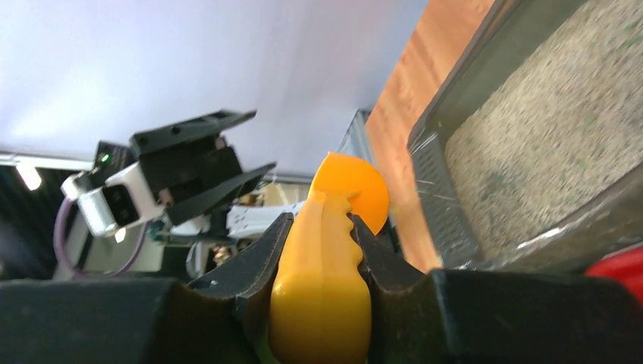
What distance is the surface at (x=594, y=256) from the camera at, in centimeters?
Around 25.4 centimeters.
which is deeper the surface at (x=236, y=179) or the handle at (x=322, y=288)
The surface at (x=236, y=179) is farther.
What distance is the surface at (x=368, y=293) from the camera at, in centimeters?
Approximately 6.3 centimeters.
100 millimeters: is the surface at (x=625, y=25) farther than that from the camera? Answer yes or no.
yes
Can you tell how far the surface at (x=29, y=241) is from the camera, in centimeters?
About 337.7 centimeters.
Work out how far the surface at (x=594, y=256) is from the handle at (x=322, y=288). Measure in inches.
11.2 inches
